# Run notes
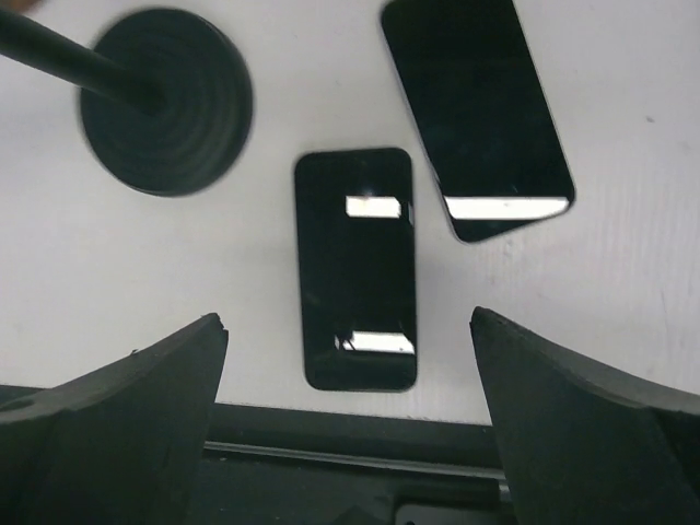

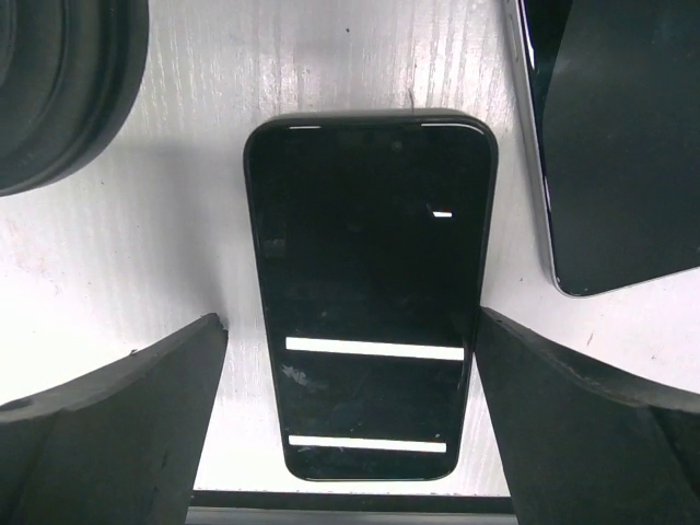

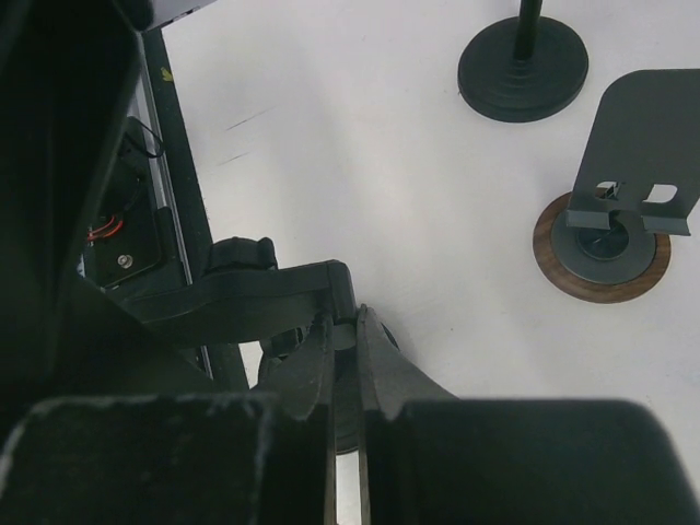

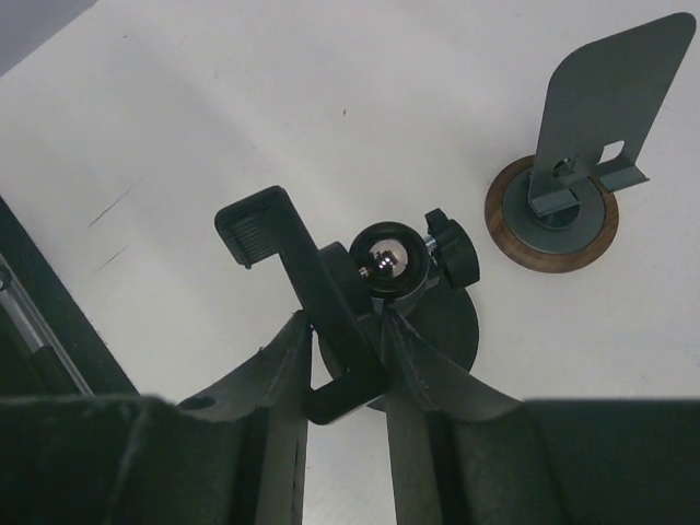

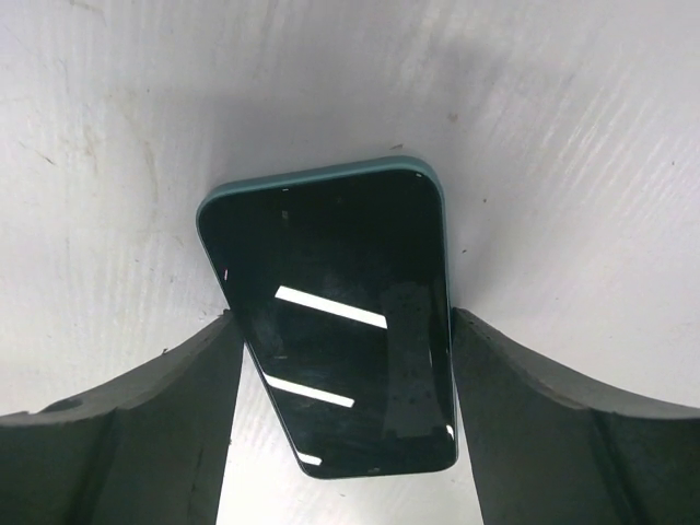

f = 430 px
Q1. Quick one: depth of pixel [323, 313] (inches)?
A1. about 5.6 inches

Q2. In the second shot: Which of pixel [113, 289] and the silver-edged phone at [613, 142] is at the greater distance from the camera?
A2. pixel [113, 289]

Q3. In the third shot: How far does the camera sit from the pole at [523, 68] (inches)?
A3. about 14.8 inches

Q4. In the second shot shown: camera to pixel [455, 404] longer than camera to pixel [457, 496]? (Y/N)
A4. N

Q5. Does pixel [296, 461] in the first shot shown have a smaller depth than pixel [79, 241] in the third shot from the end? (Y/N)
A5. N

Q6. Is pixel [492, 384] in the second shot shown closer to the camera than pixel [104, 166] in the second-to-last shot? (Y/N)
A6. Y

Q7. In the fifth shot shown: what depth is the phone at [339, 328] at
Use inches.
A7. about 5.7 inches

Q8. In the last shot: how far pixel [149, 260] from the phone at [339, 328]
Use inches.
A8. about 2.6 inches

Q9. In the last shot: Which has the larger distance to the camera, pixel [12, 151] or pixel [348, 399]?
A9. pixel [348, 399]

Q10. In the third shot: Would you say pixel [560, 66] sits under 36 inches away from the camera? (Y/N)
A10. Y

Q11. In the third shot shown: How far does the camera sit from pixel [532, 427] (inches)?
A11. about 1.3 inches

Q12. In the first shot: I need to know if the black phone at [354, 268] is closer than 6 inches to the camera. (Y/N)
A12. N

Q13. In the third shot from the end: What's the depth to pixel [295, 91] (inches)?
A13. about 17.9 inches

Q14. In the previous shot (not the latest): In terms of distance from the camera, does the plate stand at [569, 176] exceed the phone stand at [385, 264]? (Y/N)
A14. Y

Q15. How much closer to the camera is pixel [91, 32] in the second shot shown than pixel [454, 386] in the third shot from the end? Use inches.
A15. 8.3 inches

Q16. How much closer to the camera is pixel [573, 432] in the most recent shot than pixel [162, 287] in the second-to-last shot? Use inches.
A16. 10.8 inches

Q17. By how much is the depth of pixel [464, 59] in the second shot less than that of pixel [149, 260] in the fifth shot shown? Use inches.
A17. 0.9 inches

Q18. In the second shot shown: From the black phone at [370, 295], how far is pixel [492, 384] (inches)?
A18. about 1.9 inches

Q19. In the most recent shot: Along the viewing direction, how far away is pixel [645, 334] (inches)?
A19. about 6.2 inches

